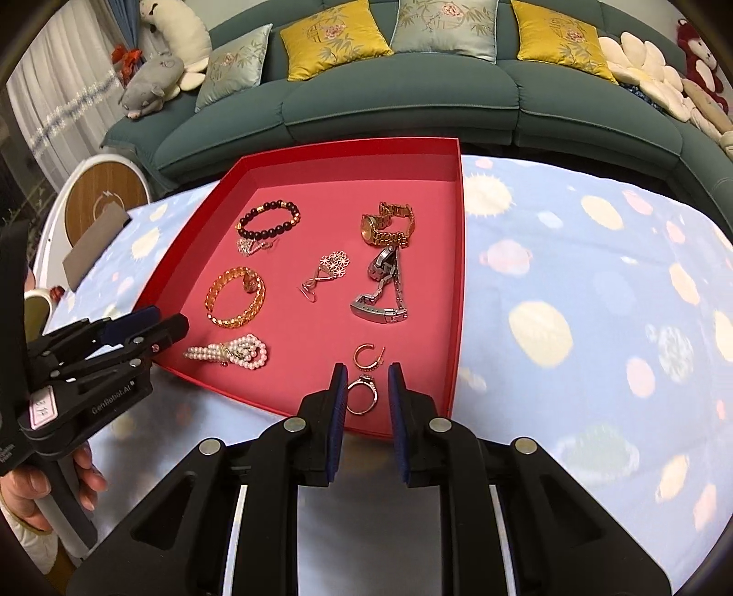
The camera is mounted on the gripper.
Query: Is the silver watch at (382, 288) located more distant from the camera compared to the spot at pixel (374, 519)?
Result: Yes.
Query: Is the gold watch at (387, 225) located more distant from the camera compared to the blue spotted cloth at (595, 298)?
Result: Yes.
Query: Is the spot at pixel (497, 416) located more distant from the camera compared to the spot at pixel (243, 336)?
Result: No.
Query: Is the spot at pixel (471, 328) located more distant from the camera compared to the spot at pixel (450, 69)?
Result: No.
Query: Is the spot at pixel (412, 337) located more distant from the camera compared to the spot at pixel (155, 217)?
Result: No.
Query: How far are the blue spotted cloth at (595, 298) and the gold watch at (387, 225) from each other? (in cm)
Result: 17.9 centimeters.
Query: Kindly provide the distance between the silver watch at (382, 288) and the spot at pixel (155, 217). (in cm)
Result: 43.0 centimeters.
